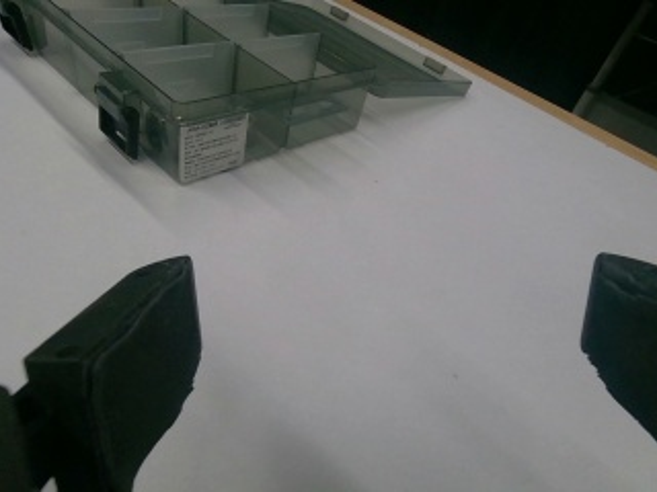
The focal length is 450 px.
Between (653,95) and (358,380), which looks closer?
(358,380)

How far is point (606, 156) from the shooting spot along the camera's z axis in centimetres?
35.3

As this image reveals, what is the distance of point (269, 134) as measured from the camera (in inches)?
8.99

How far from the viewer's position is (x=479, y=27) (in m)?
1.551

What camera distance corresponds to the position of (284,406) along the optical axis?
0.141 metres

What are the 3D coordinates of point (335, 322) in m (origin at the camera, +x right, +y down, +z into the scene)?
(0.003, 0.029, 0.169)

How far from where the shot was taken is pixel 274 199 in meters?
0.216

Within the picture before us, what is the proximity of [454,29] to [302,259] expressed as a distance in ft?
5.585

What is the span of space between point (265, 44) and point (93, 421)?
0.776ft

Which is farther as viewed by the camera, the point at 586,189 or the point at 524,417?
the point at 586,189

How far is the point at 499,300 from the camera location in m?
0.198

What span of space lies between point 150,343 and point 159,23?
23.7cm

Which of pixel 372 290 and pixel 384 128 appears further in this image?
pixel 384 128

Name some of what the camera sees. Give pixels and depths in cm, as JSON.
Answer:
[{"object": "box", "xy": [204, 70], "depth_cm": 23.4}]

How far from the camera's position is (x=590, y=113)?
1.433 m

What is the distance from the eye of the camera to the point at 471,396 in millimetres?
158

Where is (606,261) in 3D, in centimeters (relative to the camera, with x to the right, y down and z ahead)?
(5.3, 0.3, 8.2)

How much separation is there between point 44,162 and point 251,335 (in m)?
0.125
